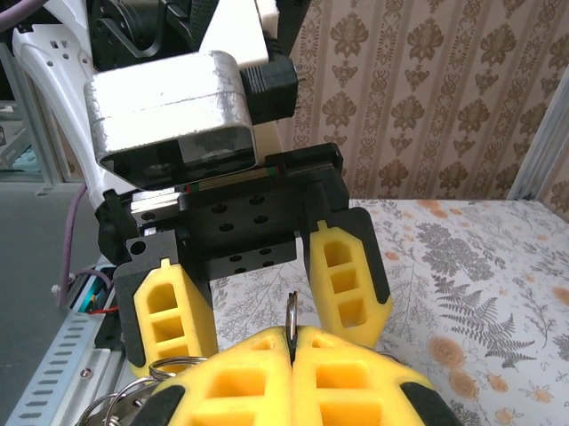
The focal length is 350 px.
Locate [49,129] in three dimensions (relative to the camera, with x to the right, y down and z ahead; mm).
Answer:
(-445, -157, 643)

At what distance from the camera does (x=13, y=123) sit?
0.79 meters

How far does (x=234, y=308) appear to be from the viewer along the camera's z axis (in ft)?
1.46

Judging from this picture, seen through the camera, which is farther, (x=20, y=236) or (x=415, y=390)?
(x=20, y=236)

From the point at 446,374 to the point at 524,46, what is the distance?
0.62m

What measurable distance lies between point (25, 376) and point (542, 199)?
96.8 cm

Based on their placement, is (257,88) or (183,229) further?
(183,229)

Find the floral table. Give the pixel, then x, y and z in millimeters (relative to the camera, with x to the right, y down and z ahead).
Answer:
[498, 306], at (290, 129, 472)

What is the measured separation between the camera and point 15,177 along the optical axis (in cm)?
69.0

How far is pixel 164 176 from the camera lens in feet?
0.35

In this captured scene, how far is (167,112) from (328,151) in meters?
0.09

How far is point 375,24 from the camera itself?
606mm

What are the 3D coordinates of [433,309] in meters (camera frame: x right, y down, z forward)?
(0.196, 0.129, 0.462)

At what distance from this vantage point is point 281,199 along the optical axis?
0.497 feet

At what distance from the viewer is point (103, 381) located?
0.35 metres

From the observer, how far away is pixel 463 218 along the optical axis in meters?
0.66

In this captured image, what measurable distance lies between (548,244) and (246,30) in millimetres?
701

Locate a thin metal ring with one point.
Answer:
(291,309)

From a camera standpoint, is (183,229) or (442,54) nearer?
(183,229)
